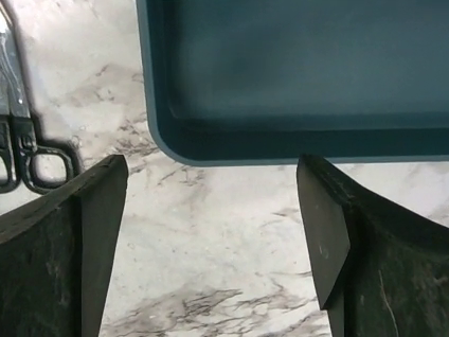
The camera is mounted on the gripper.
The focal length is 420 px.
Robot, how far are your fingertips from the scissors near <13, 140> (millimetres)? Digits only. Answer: 127
